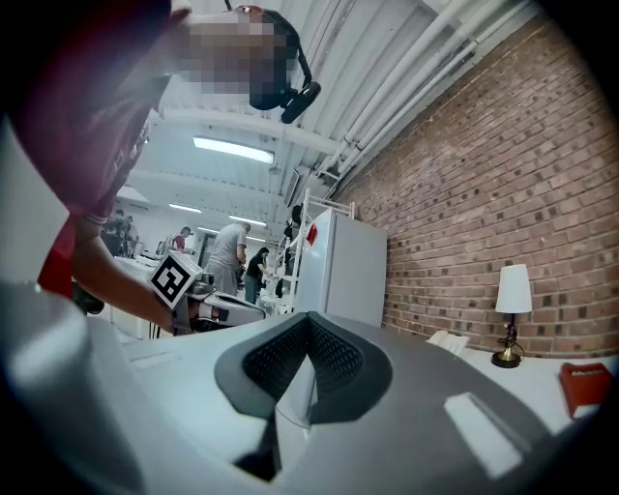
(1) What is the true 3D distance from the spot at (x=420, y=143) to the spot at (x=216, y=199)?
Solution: 4.8 metres.
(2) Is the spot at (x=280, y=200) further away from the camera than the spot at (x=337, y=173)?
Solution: Yep.
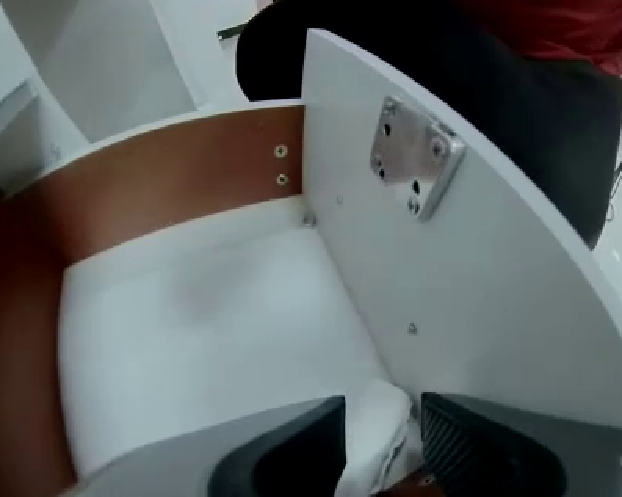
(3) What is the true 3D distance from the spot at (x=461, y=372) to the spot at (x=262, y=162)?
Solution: 0.2 metres.
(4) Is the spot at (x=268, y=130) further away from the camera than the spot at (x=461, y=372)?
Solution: Yep.
